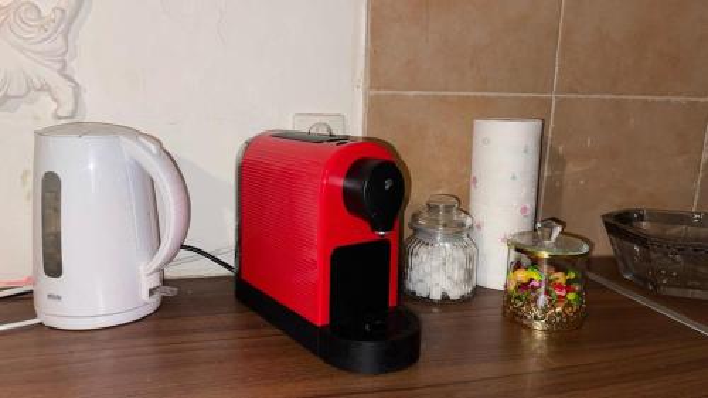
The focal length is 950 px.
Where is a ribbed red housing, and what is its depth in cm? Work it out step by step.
Pixel: (300, 220)
Opposite edges: (298, 140), (305, 317)
Apparent size = sqrt((305 - 298)^2 + (317 - 140)^2) = 177 px
Actual size ≈ 19.8 cm
Distance from the camera = focal length * actual size / apparent size = 950 * 19.8 / 177 = 106.3 cm
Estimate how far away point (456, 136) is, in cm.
134.1
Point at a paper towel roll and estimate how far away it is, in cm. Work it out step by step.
Pixel: (501, 189)
Opposite edges: (489, 286), (511, 119)
Apparent size = sqrt((511 - 489)^2 + (286 - 119)^2) = 168 px
Actual size ≈ 22.1 cm
Distance from the camera = focal length * actual size / apparent size = 950 * 22.1 / 168 = 125.0 cm
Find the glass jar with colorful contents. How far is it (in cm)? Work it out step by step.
Pixel: (545, 278)
Opposite edges: (545, 220), (545, 329)
Apparent size = 329 - 220 = 109 px
Actual size ≈ 13.1 cm
Distance from the camera = focal length * actual size / apparent size = 950 * 13.1 / 109 = 114.2 cm
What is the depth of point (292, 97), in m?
1.271
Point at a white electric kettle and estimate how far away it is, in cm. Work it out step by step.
Pixel: (102, 224)
Opposite edges: (95, 327), (109, 125)
Apparent size = sqrt((109 - 95)^2 + (327 - 125)^2) = 202 px
Actual size ≈ 22.9 cm
Distance from the camera = focal length * actual size / apparent size = 950 * 22.9 / 202 = 107.7 cm
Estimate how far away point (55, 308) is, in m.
1.077
